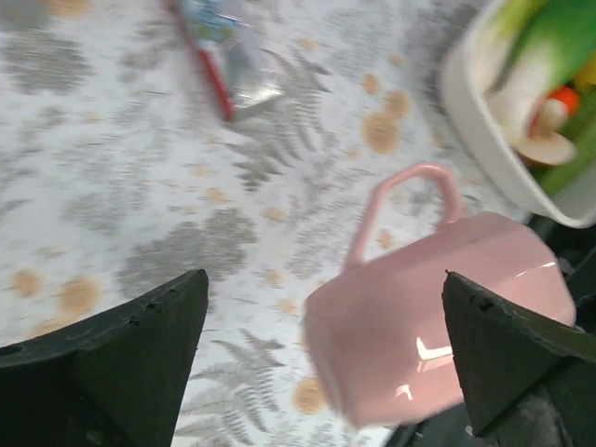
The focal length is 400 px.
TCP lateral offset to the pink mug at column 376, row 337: Right by 2.3 cm
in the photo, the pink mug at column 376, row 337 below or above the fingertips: Below
